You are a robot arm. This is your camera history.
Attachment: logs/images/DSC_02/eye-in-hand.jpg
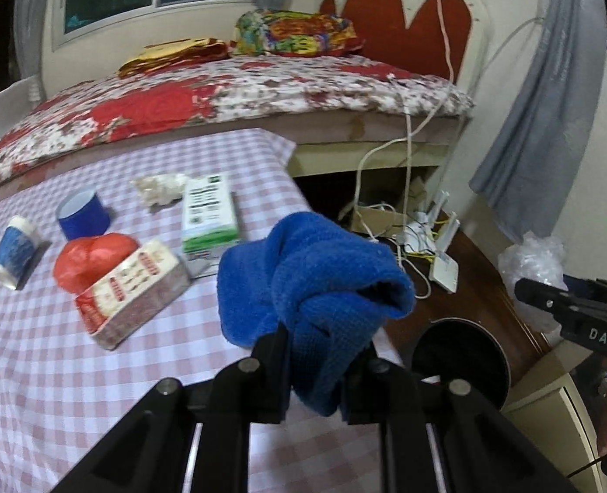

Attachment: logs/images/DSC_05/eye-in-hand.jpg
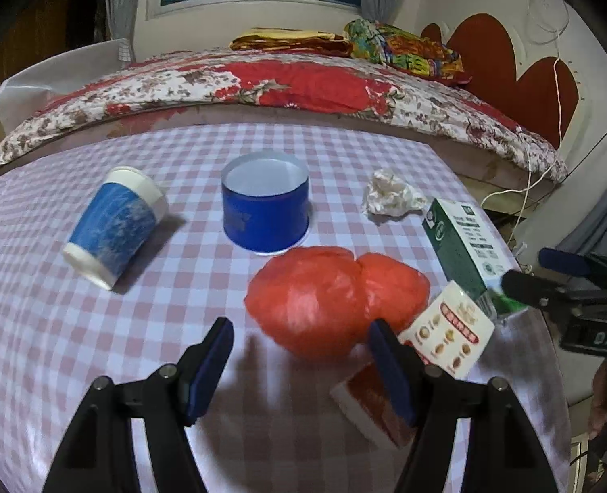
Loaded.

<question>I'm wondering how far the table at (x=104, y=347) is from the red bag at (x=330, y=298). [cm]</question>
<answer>Approx. 16.2 cm</answer>
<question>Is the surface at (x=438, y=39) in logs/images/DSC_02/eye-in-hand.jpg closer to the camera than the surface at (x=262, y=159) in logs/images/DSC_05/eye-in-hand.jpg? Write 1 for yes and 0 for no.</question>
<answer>0</answer>
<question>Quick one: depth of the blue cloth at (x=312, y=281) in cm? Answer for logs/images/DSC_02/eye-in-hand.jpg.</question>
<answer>Approx. 7.8 cm</answer>
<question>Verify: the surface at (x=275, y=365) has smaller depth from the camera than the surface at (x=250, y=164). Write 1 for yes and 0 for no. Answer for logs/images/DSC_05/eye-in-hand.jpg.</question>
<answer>1</answer>
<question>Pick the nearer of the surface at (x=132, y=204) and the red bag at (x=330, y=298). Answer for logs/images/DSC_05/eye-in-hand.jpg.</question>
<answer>The red bag at (x=330, y=298)</answer>
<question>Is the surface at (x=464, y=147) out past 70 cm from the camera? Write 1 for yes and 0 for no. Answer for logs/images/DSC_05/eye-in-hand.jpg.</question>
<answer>0</answer>
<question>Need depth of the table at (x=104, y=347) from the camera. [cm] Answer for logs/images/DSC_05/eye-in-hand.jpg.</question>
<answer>Approx. 12.3 cm</answer>
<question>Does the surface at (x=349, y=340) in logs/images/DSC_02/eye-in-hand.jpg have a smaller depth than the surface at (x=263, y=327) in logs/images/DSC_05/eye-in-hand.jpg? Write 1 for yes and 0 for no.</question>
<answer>1</answer>
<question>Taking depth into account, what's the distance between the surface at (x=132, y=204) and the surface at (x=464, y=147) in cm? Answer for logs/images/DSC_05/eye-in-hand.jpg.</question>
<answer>Approx. 60.8 cm</answer>
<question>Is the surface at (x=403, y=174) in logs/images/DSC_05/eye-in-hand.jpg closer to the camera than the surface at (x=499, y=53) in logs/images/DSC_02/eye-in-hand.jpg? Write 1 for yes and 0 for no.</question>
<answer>1</answer>
